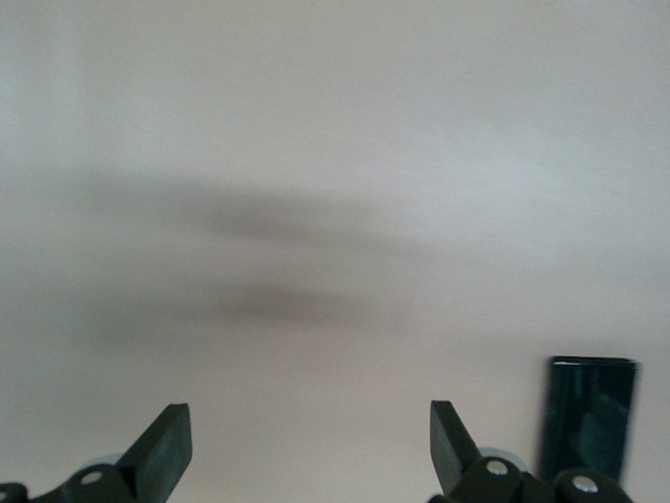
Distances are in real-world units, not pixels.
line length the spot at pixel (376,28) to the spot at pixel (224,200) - 18 centimeters
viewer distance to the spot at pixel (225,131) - 32 centimeters
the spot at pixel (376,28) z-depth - 31 centimeters
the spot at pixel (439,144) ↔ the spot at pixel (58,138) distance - 31 centimeters
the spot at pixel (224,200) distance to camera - 33 centimeters
